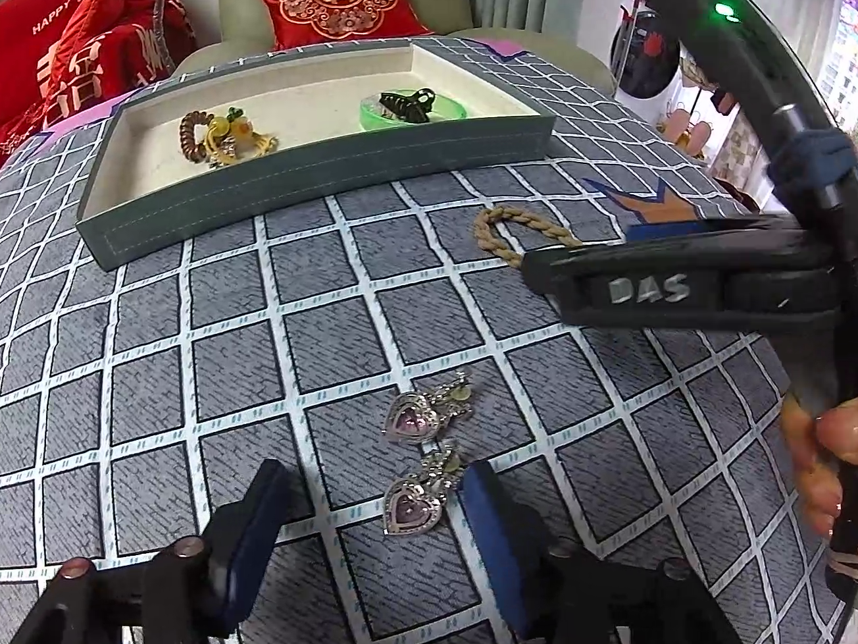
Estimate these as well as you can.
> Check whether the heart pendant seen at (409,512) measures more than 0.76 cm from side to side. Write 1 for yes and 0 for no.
1
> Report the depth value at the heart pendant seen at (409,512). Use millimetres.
Maybe 115 mm.
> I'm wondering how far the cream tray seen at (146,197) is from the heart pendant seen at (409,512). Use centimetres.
Estimated: 17.1 cm.
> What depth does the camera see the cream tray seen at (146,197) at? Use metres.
Approximately 0.153 m.
